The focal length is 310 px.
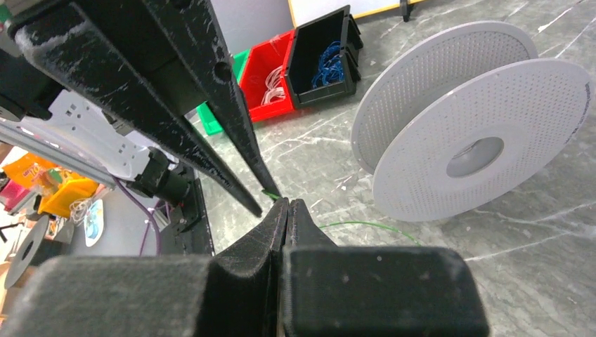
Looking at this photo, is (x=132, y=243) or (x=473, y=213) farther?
(x=132, y=243)

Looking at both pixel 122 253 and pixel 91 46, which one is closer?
pixel 91 46

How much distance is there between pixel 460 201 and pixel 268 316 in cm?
30.2

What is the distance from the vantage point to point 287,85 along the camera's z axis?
56.2 cm

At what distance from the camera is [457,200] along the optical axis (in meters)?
0.31

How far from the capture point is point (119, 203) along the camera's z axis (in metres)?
0.82

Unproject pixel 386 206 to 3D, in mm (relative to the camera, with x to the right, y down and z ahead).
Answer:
(82, 39, 299)

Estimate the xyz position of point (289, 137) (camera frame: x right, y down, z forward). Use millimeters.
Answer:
(-28, -58, 592)

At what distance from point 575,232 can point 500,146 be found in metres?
0.13

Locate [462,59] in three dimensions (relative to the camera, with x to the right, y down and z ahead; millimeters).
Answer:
(123, -84, 234)

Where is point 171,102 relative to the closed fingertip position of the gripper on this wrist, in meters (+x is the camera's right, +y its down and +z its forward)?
(-0.050, -0.046, -0.020)

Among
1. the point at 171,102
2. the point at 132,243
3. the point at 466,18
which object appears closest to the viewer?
the point at 171,102

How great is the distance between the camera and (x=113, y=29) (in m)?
0.11

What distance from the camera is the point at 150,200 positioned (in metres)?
0.74

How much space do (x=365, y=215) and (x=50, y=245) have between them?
0.90 metres

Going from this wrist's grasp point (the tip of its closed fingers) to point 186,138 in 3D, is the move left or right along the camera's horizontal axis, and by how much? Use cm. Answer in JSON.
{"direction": "left", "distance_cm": 4.6}

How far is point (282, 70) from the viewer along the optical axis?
571 millimetres

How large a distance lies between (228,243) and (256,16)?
565 mm

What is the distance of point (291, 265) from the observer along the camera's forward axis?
3.4 cm

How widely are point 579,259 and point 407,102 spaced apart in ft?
0.74

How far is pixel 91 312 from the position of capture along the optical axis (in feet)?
0.10

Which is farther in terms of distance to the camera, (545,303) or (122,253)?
(122,253)

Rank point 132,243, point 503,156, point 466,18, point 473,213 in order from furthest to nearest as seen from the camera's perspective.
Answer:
point 132,243, point 466,18, point 473,213, point 503,156

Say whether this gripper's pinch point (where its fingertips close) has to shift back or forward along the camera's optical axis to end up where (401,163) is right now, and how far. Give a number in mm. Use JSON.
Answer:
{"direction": "forward", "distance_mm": 105}

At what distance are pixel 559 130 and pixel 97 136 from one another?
56.3 cm

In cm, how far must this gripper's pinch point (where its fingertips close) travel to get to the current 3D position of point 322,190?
33.8

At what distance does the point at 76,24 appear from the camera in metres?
0.09
